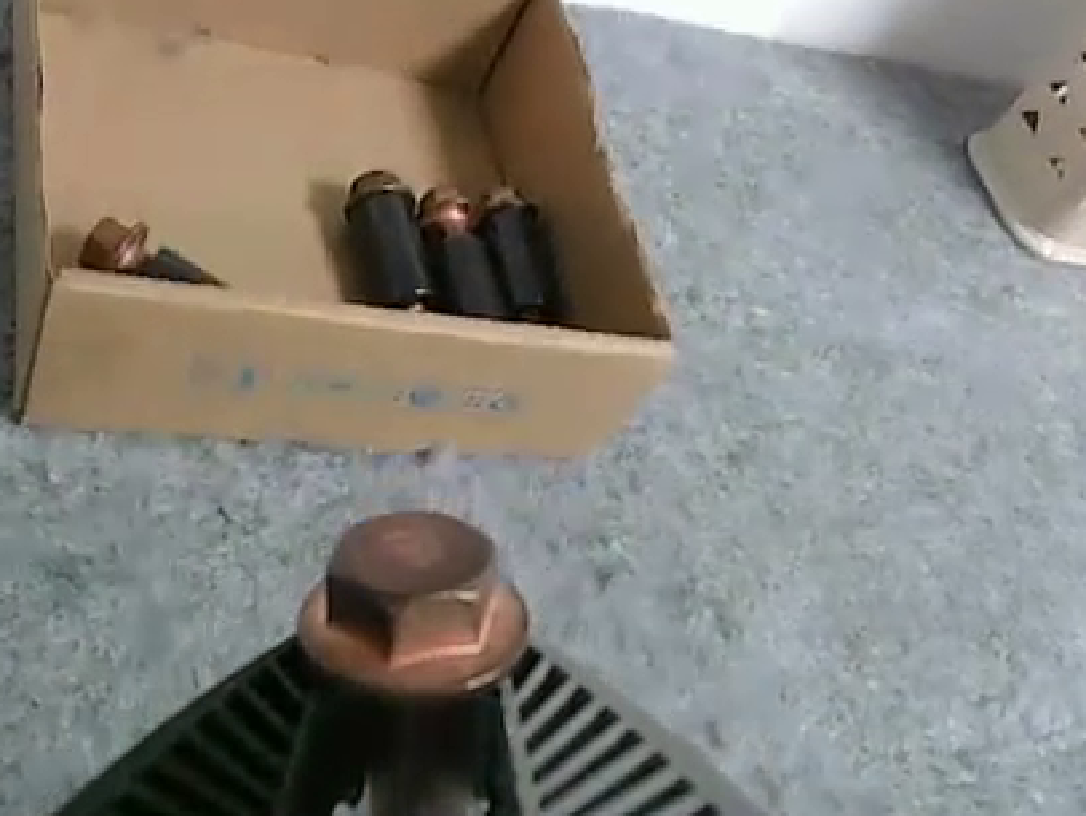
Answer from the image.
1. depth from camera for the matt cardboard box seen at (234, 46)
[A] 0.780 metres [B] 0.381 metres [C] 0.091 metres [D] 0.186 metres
[B] 0.381 metres
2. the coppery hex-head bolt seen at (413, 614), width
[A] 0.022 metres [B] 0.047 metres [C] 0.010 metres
[A] 0.022 metres
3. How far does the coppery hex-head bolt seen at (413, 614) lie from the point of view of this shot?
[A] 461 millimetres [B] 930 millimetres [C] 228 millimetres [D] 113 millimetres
[D] 113 millimetres
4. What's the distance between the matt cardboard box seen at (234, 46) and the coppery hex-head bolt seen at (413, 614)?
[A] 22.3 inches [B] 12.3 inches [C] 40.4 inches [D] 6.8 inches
[B] 12.3 inches
